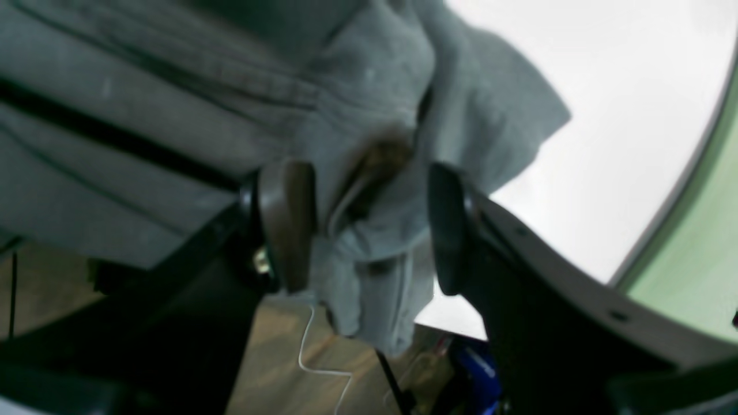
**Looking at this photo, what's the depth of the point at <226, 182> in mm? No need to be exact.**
Roughly 116 millimetres

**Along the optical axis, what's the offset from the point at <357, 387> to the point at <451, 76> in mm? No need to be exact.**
Roughly -908 millimetres

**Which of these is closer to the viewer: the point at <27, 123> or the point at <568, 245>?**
The point at <27, 123>

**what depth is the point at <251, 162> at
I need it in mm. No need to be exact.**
Roughly 116 millimetres

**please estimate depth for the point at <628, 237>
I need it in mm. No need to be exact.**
Roughly 206 millimetres

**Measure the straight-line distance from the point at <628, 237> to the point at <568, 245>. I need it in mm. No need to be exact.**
Roughly 51 millimetres

